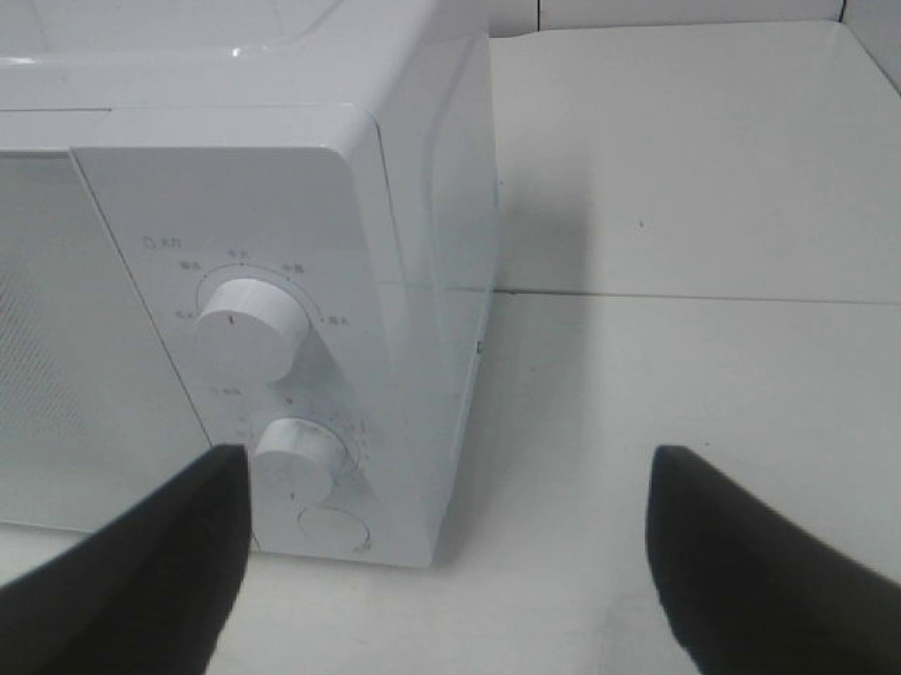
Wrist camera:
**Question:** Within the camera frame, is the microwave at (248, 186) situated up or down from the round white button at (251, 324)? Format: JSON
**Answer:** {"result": "up"}

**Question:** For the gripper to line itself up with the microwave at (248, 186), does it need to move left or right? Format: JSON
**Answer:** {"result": "left"}

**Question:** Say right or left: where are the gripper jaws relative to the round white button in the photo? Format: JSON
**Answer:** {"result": "right"}

